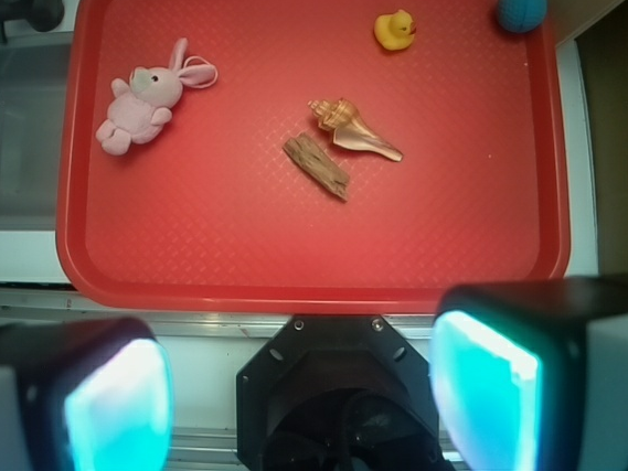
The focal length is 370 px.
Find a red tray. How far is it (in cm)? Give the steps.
Location: (301, 261)
Opposite edges: (64, 132), (562, 132)
Size in the image = 562 - 64 = 498 px
True size ≈ 40.2 cm
Depth = focal length × true size / size in the image = 370 × 40.2 / 498 = 29.9 cm
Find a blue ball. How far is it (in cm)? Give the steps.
Location: (521, 7)
Opposite edges: (497, 8), (546, 8)
Size in the image = 546 - 497 = 49 px
True size ≈ 4.0 cm
Depth = focal length × true size / size in the image = 370 × 4.0 / 49 = 30.2 cm
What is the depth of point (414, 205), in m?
0.291
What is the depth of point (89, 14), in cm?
29.1
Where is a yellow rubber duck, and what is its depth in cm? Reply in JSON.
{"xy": [396, 31], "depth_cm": 28.7}
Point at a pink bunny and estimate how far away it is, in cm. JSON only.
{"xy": [144, 99], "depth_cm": 26.6}
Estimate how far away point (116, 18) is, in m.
0.305
